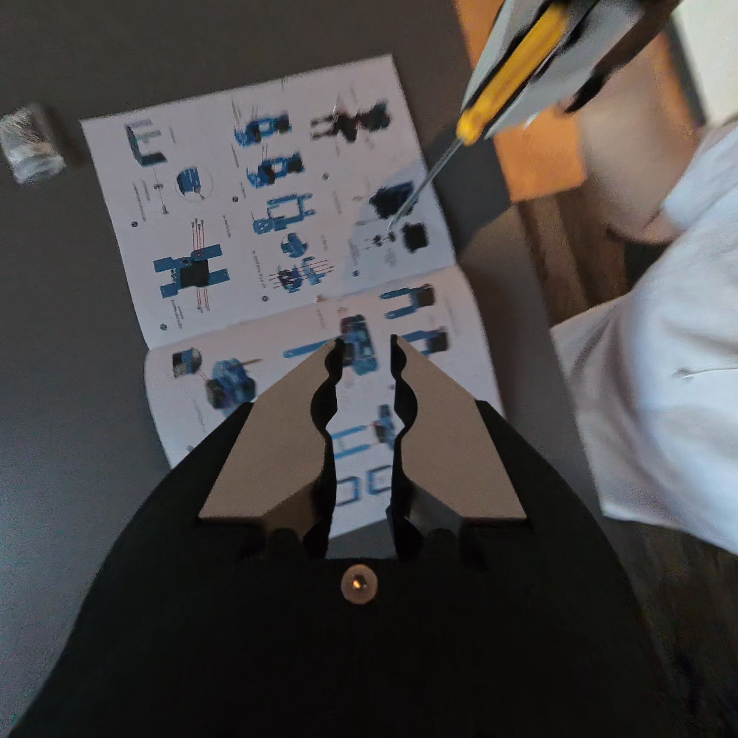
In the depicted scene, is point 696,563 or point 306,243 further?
point 696,563

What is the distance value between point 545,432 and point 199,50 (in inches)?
18.79

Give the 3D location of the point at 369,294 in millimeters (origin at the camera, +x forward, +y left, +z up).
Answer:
(282, 0, 68)

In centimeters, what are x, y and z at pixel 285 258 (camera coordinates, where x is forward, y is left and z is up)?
(27.9, 7.5, 10.0)

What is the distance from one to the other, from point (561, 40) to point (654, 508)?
18.26 inches

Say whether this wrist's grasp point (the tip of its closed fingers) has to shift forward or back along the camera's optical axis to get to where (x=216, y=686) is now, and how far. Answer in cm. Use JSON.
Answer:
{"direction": "back", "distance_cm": 11.2}

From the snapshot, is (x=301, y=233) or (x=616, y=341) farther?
(x=616, y=341)

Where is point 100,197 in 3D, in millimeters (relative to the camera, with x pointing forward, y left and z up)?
(269, 234, 149)

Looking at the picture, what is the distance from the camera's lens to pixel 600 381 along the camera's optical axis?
0.377 m

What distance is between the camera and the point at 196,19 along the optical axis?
0.283m

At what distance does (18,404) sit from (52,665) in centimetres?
21.1

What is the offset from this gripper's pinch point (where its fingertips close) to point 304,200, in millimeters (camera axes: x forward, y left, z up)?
(132, 59, 140)

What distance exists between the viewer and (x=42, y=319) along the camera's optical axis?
0.856ft

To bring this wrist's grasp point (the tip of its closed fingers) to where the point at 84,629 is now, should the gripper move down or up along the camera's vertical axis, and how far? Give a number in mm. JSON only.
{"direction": "down", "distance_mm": 56}

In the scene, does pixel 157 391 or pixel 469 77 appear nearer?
pixel 157 391

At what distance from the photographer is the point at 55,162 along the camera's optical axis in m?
0.266

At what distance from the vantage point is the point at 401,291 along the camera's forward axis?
0.283 metres

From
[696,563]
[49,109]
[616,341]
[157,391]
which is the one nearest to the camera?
[157,391]

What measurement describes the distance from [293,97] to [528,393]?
1.164 ft

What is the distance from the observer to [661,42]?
171.2 cm

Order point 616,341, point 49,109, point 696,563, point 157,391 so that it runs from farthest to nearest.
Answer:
point 696,563, point 616,341, point 49,109, point 157,391

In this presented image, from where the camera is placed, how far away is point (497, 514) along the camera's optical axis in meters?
0.064

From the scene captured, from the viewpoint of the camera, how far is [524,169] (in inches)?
62.10

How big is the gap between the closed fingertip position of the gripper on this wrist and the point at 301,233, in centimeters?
18.0

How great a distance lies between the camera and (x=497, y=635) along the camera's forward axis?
4.5 centimetres

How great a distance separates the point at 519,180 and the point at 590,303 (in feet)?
2.368

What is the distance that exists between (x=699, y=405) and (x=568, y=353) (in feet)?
0.572
